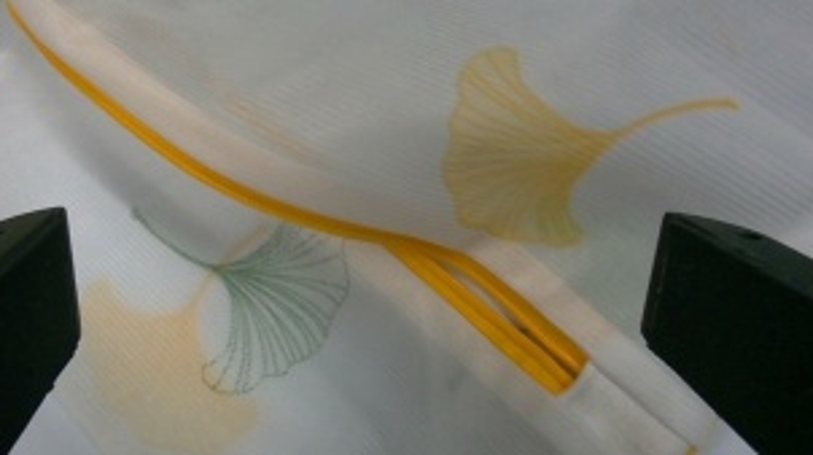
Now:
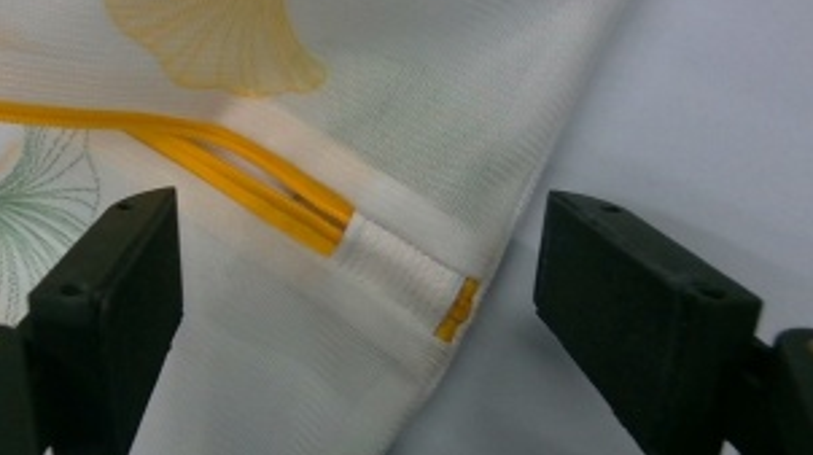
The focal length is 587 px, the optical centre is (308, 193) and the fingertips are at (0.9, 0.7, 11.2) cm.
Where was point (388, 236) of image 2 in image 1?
[618, 392]
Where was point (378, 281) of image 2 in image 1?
[603, 430]
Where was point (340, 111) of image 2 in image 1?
[587, 270]
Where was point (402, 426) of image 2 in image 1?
out of view
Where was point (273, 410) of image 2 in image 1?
out of view
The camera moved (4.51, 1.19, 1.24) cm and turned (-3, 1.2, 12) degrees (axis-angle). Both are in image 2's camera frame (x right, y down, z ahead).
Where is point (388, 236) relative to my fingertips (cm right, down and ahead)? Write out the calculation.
Same point in image 1: (618, 392)
Lens distortion: small
Without the rotation = (618, 392) rotated by (3, -1.2, -12) degrees = (629, 291)
Parallax in x = 629 - 388 = 241 px
Pixels from centre = 629 - 308 = 321 px
Depth = (focal length * move right - pixels from centre * move ahead) / parallax = (587 * 4.51 - 321 * 1.24) / 241 = (2647.37 - 398.04) / 241 = 2249.33 / 241 = 9.3 cm
Right of the camera = (x - centre x) * depth / focal length = (388 - 308) * 9.3 / 587 = 1.3 cm
Down from the camera = (y - centre y) * depth / focal length = (236 - 193) * 9.3 / 587 = 0.7 cm
Offset = (right, down, depth) - fingertips = (1.3, 0.7, 9.3) - (0.9, 0.7, 11.2) = (0.4, 0.0, -1.9) cm
Would closing now pinch that exact spot? yes
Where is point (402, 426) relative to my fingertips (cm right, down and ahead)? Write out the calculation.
Same point in image 1: out of view, so can't triangulate
Depth: about 9.9 cm
Right of the camera = (x - centre x) * depth / focal length = (402 - 308) * 9.9 / 587 = 1.6 cm
Down from the camera = (y - centre y) * depth / focal length = (426 - 193) * 9.9 / 587 = 3.9 cm
Offset = (right, down, depth) - fingertips = (1.6, 3.9, 9.9) - (0.9, 0.7, 11.2) = (0.7, 3.2, -1.3) cm
Would closing now pinch that exact spot? no
